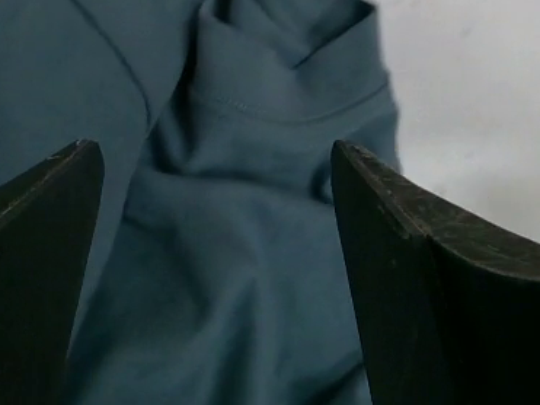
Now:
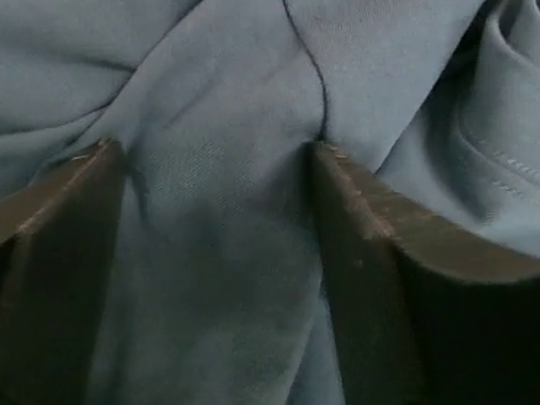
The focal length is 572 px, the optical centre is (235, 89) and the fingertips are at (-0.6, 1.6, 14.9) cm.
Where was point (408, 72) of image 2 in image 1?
[166, 42]
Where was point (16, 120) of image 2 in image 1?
out of view
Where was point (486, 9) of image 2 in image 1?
out of view
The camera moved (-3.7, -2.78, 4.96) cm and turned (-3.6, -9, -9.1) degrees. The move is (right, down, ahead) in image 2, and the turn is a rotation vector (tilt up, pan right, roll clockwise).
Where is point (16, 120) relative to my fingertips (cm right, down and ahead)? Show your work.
Same point in image 1: out of view, so can't triangulate
Estimated depth ≈ 13.3 cm
Right of the camera = (x − centre x) × depth ÷ focal length = (16 − 235) × 13.3 ÷ 572 = -5.1 cm
Down from the camera = (y − centre y) × depth ÷ focal length = (120 − 89) × 13.3 ÷ 572 = 0.7 cm
From the fingertips = (right, down, depth) − fingertips = (-5.1, 0.7, 13.3) − (-0.6, 1.6, 14.9) = (-4.5, -0.9, -1.6) cm
Between the fingers? no
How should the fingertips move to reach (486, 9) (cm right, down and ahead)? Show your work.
Same point in image 1: out of view, so can't triangulate
Estimated depth ≈ 15.9 cm
Right of the camera = (x − centre x) × depth ÷ focal length = (486 − 235) × 15.9 ÷ 572 = 7.0 cm
Down from the camera = (y − centre y) × depth ÷ focal length = (9 − 89) × 15.9 ÷ 572 = -2.2 cm
From the fingertips = (right, down, depth) − fingertips = (7.0, -2.2, 15.9) − (-0.6, 1.6, 14.9) = (7.6, -3.8, 1.0) cm
Between the fingers? no
